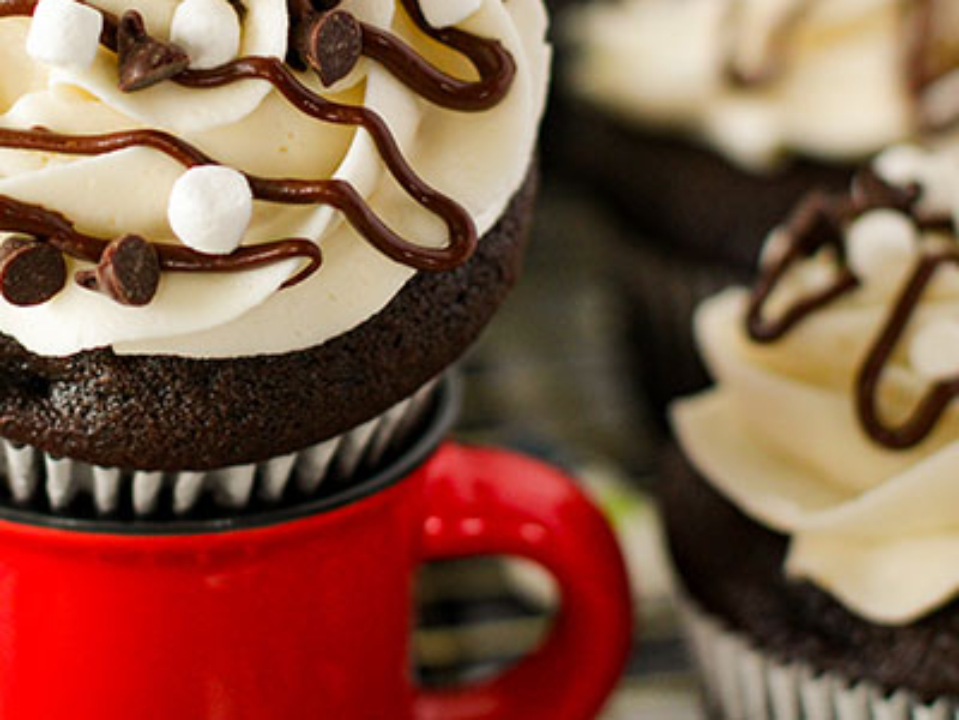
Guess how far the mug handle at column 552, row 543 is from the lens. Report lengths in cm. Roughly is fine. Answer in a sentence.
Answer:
The depth of the mug handle at column 552, row 543 is 35cm.
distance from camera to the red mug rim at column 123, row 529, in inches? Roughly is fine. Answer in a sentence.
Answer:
The red mug rim at column 123, row 529 lies at roughly 13in from the camera.
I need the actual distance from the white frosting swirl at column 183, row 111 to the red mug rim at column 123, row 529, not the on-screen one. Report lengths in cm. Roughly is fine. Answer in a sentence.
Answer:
The vector from the white frosting swirl at column 183, row 111 to the red mug rim at column 123, row 529 has a length of 4cm.
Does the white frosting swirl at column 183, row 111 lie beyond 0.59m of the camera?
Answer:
No
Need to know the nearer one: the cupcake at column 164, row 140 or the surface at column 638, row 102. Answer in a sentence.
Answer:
For the cupcake at column 164, row 140 versus the surface at column 638, row 102, closer to the camera is the cupcake at column 164, row 140.
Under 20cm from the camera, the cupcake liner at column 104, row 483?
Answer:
No
